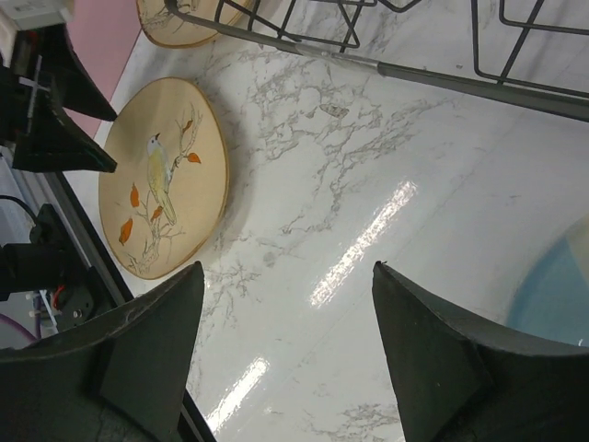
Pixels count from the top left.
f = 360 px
Compared with the right side of the image, does the left side show less or more of the dish rack at pixel (569,103)?
Answer: less
Would the test x > width / 2 evaluate to true for the dish rack at pixel (569,103)?
Answer: yes
Would a small pan to the left move the tan plate at pixel (162,200) closer to the edge of the picture?
Answer: no
